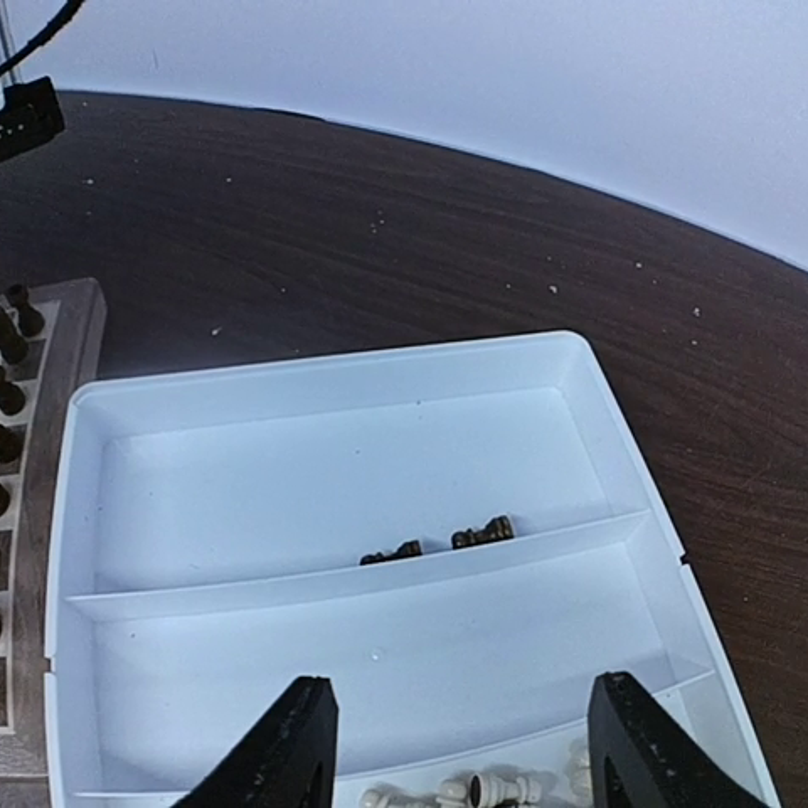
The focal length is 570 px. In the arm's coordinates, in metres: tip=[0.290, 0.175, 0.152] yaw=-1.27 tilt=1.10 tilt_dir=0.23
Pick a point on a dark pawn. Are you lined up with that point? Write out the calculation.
Dark pawn: pixel (29, 318)
Where the gripper would land, going straight down: (423, 753)
Gap right in the image ≈ -0.240 m
Gap up in the image ≈ 0.193 m
Image right, in the arm's axes = (cos(yaw), sin(yaw)) = (cos(-1.27), sin(-1.27)) = (0.296, -0.955)
Image up, in the arm's axes = (-sin(yaw), cos(yaw)) = (0.955, 0.296)
Move = gap right × image right + gap up × image up = -0.240 × (0.296, -0.955) + 0.193 × (0.955, 0.296) = (0.113, 0.286) m
Target = tip + move = (0.290, 0.175) + (0.113, 0.286) = (0.403, 0.461) m
Length of the move = √(0.113² + 0.286²) = 0.308 m
Lined up (within 0.02 m)? 0.308 ≥ 0.02, so no
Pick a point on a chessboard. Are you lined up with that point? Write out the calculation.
Chessboard: pixel (63, 366)
Where the gripper would land, going straight down: (423, 753)
Gap right in the image ≈ -0.207 m
Gap up in the image ≈ 0.169 m
Image right, in the arm's axes = (cos(yaw), sin(yaw)) = (cos(-1.27), sin(-1.27)) = (0.296, -0.955)
Image up, in the arm's axes = (-sin(yaw), cos(yaw)) = (0.955, 0.296)
Move = gap right × image right + gap up × image up = -0.207 × (0.296, -0.955) + 0.169 × (0.955, 0.296) = (0.100, 0.248) m
Target = tip + move = (0.290, 0.175) + (0.100, 0.248) = (0.390, 0.423) m
Length of the move = √(0.100² + 0.248²) = 0.267 m
Lined up (within 0.02 m)? 0.267 ≥ 0.02, so no
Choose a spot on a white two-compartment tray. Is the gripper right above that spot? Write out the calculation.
White two-compartment tray: pixel (228, 495)
Where the gripper would land, going straight down: (423, 753)
Gap right in the image ≈ -0.097 m
Gap up in the image ≈ 0.113 m
Image right, in the arm's axes = (cos(yaw), sin(yaw)) = (cos(-1.27), sin(-1.27)) = (0.296, -0.955)
Image up, in the arm's axes = (-sin(yaw), cos(yaw)) = (0.955, 0.296)
Move = gap right × image right + gap up × image up = -0.097 × (0.296, -0.955) + 0.113 × (0.955, 0.296) = (0.079, 0.126) m
Target = tip + move = (0.290, 0.175) + (0.079, 0.126) = (0.369, 0.301) m
Length of the move = √(0.079² + 0.126²) = 0.149 m
Lined up (within 0.02 m)? 0.149 ≥ 0.02, so no
